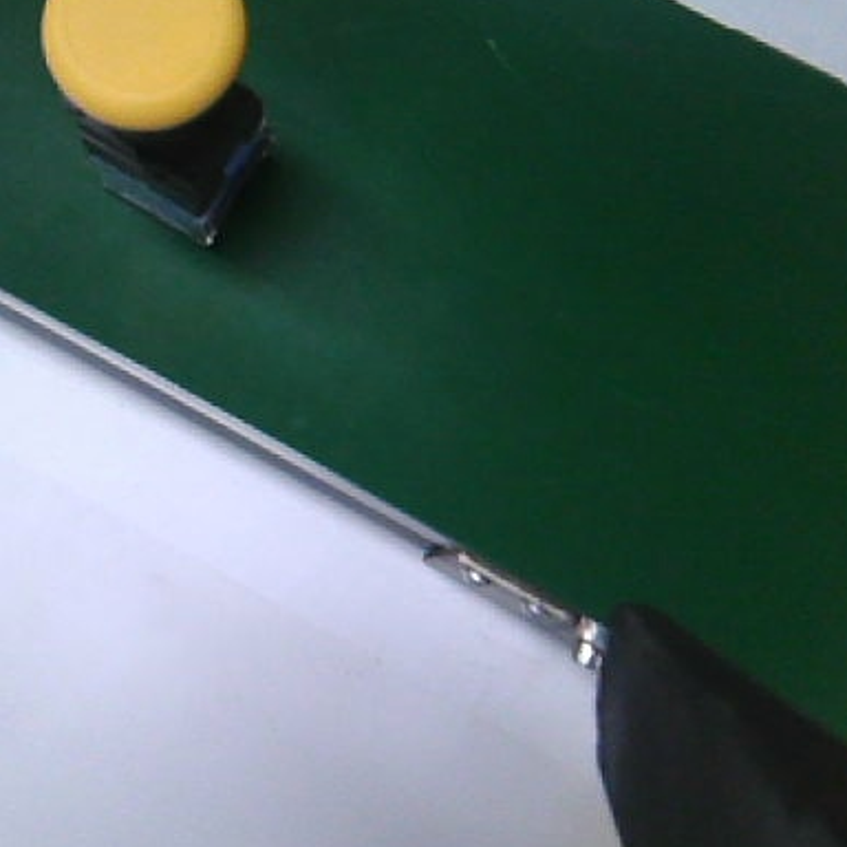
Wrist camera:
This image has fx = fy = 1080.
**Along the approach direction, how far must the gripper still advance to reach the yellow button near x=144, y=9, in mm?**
Approximately 112 millimetres.

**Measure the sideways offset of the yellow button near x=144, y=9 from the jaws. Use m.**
Left 0.027 metres.

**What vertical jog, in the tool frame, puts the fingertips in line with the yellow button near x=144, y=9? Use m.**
Up 0.068 metres.

